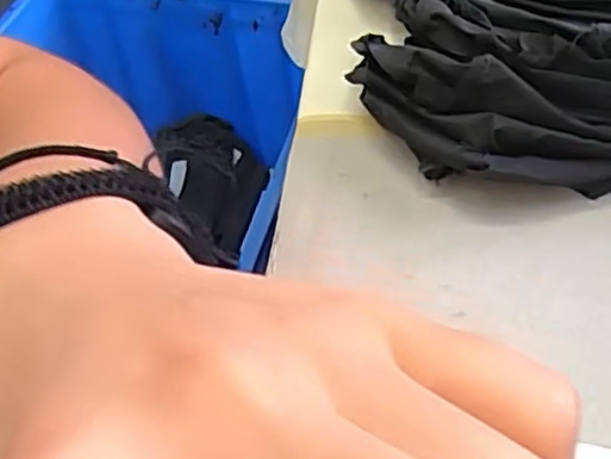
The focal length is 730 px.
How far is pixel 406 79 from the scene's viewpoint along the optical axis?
348 mm

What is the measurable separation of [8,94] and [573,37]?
9.51 inches

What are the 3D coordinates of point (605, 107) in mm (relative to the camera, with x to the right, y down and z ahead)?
(146, -58, 332)

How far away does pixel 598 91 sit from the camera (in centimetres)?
32.7

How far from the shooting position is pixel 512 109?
0.328 m

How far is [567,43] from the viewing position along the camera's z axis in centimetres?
31.7

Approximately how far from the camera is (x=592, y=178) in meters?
0.339

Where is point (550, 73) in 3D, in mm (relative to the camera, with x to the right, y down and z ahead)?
(117, -74, 328)

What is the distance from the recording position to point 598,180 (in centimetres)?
34.0

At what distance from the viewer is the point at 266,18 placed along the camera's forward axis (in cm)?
117.3

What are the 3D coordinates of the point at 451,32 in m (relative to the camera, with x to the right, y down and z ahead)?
(0.074, -0.100, 0.353)

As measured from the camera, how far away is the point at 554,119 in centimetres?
32.6

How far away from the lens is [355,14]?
477 mm
